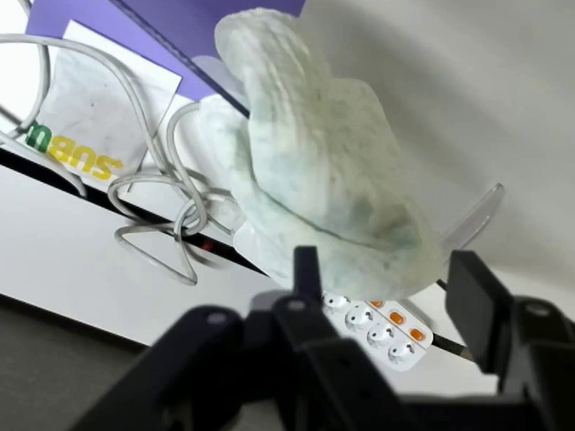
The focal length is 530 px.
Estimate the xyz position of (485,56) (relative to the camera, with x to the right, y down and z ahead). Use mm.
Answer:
(238, -192, 633)

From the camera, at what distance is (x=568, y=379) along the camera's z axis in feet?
0.30

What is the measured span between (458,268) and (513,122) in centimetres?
56.8

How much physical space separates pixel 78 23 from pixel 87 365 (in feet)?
1.31

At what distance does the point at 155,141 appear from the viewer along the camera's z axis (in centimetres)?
61.1

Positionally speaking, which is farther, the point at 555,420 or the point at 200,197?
the point at 200,197

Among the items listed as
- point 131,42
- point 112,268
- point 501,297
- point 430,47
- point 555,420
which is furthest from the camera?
point 112,268

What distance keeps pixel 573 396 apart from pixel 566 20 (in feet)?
2.20

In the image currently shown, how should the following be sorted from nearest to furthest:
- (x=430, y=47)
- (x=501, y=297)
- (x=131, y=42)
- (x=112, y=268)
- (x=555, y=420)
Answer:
1. (x=555, y=420)
2. (x=501, y=297)
3. (x=131, y=42)
4. (x=430, y=47)
5. (x=112, y=268)

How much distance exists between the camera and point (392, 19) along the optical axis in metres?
0.60

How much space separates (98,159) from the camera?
60.4 cm

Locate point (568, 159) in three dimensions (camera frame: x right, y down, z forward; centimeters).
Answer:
(37.4, -7.5, 69.6)

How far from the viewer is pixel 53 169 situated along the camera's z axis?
0.60m

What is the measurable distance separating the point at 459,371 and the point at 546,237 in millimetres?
237

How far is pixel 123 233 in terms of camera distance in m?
0.64

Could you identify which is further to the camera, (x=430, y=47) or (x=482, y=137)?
(x=482, y=137)

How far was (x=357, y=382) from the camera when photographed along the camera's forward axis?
9.1 centimetres

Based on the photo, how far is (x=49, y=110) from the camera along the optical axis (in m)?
0.58

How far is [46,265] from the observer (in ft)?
2.14

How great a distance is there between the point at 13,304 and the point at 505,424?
0.70 m

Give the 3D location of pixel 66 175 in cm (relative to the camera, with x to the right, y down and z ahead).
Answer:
(-25.2, -4.5, 60.5)

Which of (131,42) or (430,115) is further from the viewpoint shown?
(430,115)

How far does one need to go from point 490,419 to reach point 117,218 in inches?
23.76
